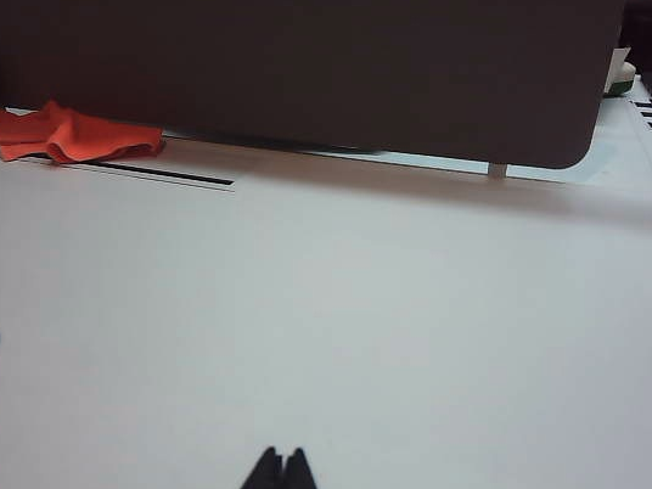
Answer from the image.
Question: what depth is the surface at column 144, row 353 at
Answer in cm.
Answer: 42.1 centimeters

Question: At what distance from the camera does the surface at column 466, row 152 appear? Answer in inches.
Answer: 28.0 inches

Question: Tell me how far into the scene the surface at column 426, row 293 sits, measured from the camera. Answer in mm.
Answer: 489 millimeters

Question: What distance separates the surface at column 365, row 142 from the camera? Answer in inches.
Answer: 29.6 inches

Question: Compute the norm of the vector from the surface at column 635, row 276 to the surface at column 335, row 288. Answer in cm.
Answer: 28.1 centimeters

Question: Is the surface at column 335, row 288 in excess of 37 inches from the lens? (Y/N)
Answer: N

